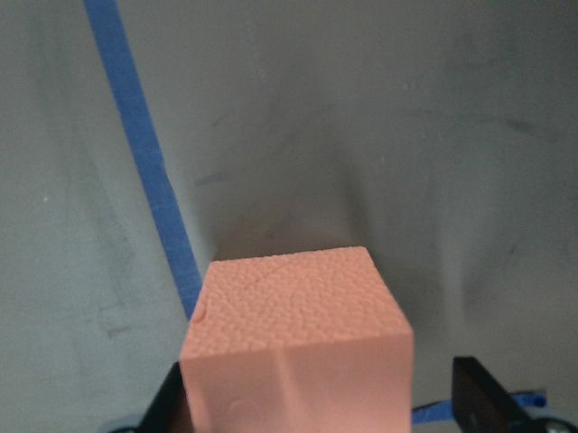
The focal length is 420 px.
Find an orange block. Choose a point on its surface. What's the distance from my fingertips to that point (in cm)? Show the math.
Where the fingertips would meet: at (322, 368), depth: about 16.0 cm
Orange block: at (298, 346), depth: about 10.4 cm
Forward = object depth - fingertip depth = 10.4 - 16.0 = -5.6 cm
Right of the fingertips: about -1.0 cm
Down from the fingertips: about -2.6 cm
Distance = sqrt(forward^2 + right^2 + down^2) = sqrt((-5.6)^2 + (-1.0)^2 + (-2.6)^2) = 6.3 cm
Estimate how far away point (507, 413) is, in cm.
10.4
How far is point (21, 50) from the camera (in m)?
0.137
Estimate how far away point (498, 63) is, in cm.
14.4
